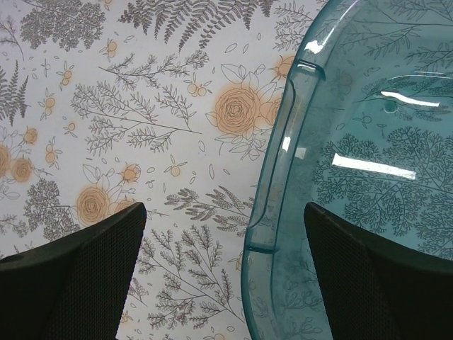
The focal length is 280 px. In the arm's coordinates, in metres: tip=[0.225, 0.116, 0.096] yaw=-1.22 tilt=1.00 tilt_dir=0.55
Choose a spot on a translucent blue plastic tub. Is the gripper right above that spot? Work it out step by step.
Translucent blue plastic tub: at (361, 146)
Going straight down, the gripper lands at: (255, 206)
Gap right in the picture ~ 0.081 m
Gap up in the picture ~ 0.045 m
Picture right, in the arm's axes = (cos(yaw), sin(yaw)) = (cos(-1.22), sin(-1.22)) = (0.344, -0.939)
Picture up, in the arm's axes = (-sin(yaw), cos(yaw)) = (0.939, 0.344)
Move = gap right * picture right + gap up * picture up = 0.081 * (0.344, -0.939) + 0.045 * (0.939, 0.344) = (0.070, -0.061) m
Target = tip + move = (0.225, 0.116) + (0.070, -0.061) = (0.295, 0.055) m
Distance to move = sqrt(0.070**2 + (-0.061)**2) = 0.093 m
Lined up (within 0.02 m)? 0.093 >= 0.02, so no
